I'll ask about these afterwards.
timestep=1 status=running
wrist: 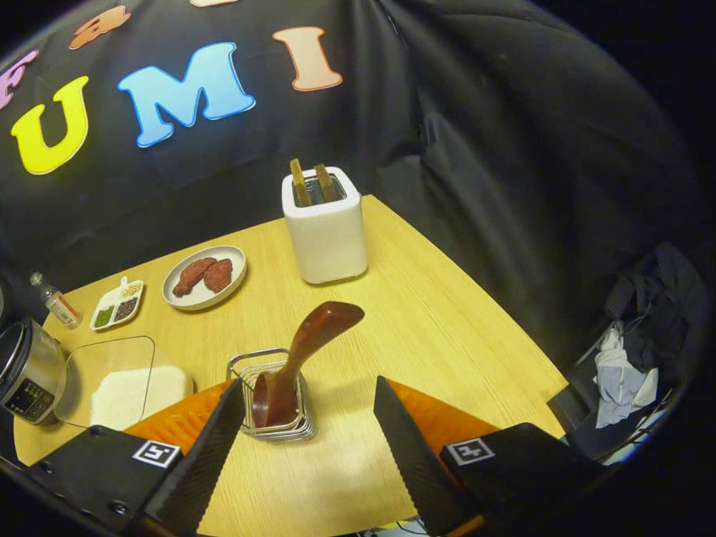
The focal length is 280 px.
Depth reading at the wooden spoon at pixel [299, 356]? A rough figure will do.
Approx. 0.20 m.
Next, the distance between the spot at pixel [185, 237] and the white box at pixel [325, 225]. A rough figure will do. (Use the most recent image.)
Approx. 0.57 m.
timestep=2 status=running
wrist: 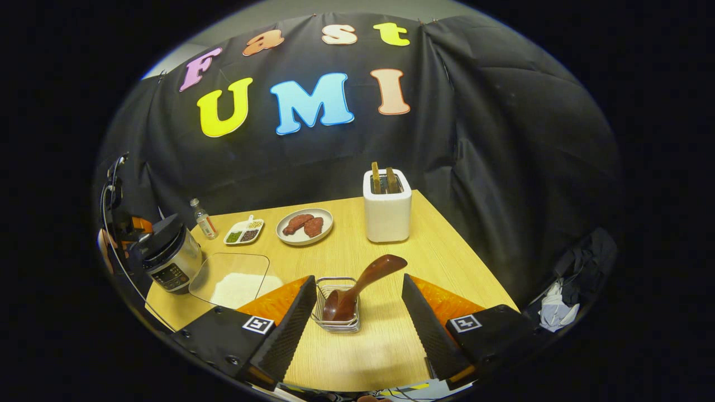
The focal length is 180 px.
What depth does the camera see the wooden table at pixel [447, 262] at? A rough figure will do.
Approx. 0.39 m.
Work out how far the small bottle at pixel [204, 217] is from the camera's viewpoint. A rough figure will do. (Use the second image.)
Approx. 0.52 m.
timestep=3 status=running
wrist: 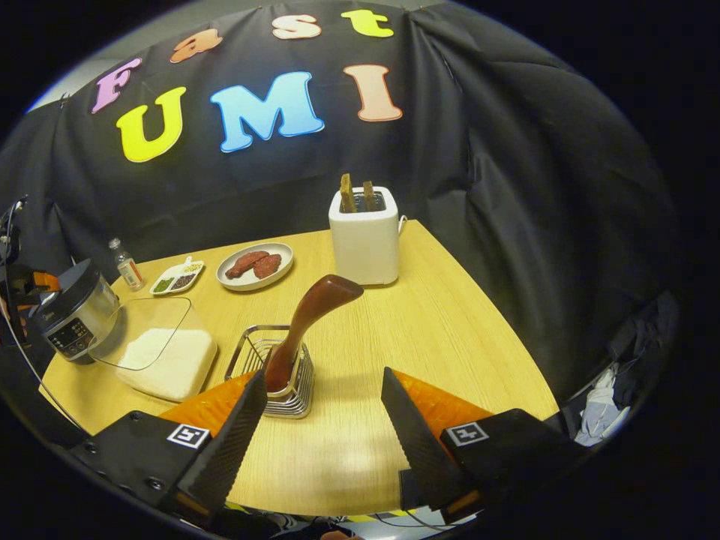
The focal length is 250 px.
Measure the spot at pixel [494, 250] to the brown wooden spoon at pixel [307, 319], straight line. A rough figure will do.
Approx. 0.76 m.
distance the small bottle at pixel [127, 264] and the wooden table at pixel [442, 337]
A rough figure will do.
Approx. 0.83 m.
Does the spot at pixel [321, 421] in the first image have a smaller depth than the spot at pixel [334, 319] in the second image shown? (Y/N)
N.
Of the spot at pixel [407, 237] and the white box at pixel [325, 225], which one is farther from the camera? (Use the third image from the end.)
The spot at pixel [407, 237].
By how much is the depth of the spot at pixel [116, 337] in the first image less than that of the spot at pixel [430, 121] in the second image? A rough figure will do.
0.40 m.
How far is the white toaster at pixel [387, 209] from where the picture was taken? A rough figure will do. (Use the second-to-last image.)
Approx. 0.44 m.
